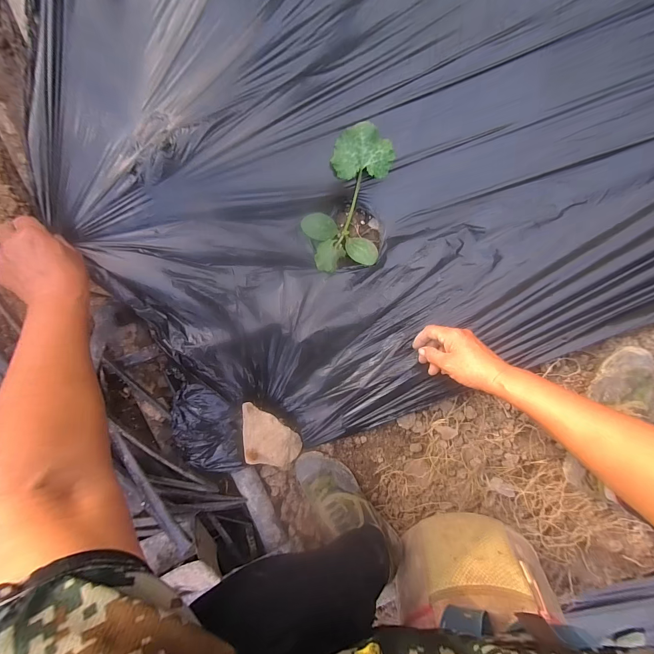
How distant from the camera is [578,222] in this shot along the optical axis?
1.711ft

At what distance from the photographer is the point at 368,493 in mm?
564

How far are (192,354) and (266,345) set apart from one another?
0.11m

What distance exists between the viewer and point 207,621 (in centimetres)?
22.4

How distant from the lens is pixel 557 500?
0.57m

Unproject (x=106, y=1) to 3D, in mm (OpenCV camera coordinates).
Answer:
(-271, -400, 382)

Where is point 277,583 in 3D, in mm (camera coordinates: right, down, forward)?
(-46, 237, 286)

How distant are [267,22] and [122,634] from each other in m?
0.63

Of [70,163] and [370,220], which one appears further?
[370,220]

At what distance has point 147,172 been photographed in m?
0.41

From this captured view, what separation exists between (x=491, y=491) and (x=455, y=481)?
2.76 inches

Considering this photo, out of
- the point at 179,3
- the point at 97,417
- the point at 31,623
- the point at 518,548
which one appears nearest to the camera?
the point at 31,623

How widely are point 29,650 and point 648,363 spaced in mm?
715

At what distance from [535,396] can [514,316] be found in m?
0.22

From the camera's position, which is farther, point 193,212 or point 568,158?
point 568,158

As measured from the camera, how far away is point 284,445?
1.733 feet

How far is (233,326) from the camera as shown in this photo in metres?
0.47

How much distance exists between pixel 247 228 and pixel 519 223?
449mm

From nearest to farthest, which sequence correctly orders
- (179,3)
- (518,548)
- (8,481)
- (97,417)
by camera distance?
(8,481)
(97,417)
(179,3)
(518,548)

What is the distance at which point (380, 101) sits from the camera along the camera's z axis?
453 millimetres

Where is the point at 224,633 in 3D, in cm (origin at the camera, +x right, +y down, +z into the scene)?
(-7.3, 21.8, 22.0)

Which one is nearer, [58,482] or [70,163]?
[58,482]

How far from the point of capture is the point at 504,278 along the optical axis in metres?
0.53
